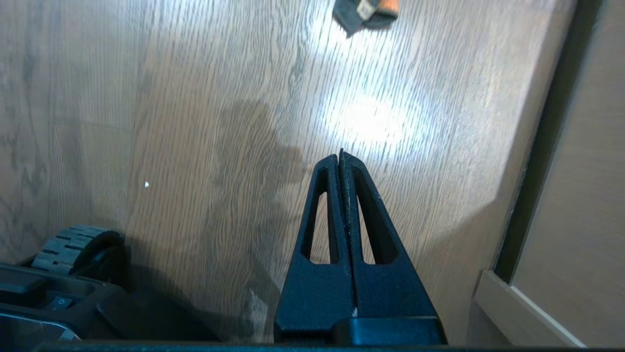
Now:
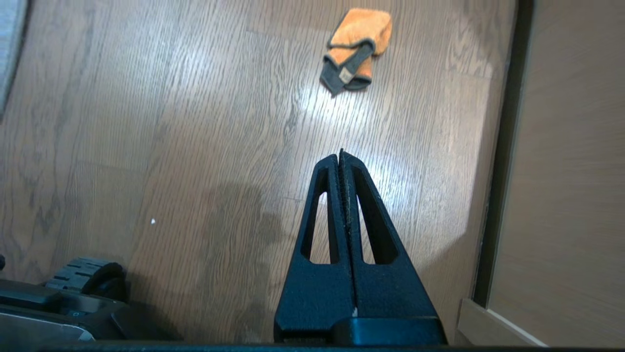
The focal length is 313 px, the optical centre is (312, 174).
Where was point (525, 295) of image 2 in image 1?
[559, 281]
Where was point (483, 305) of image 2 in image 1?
[506, 280]
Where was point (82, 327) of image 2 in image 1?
[62, 325]
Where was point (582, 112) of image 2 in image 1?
out of view
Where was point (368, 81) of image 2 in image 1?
[393, 16]
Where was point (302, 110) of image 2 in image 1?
[311, 54]
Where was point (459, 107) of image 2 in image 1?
[505, 50]
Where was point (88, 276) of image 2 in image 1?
[79, 250]
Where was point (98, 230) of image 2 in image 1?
[89, 192]
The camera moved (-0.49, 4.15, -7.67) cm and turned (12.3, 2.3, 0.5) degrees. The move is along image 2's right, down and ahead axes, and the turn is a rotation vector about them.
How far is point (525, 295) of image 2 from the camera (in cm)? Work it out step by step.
In image 1: (559, 281)
Lens distortion: too large to triangulate
Estimated depth ≈ 44.1 cm
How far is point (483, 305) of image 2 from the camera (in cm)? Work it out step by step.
In image 1: (506, 280)
Lens distortion: small
With the camera's turn undone = (506, 280) rotated by (-12.3, -2.3, -0.5) degrees = (509, 356)
Shift in y = 356 - 305 = 51 px
Pixels from centre = 356 - 174 = 182 px
Depth = (focal length * move down - pixels from centre * move ahead) / shift = (313 * 4.15 - 182 * (-7.67)) / 51 = (1298.95 - (-1395.94)) / 51 = 2694.89 / 51 = 52.8 cm
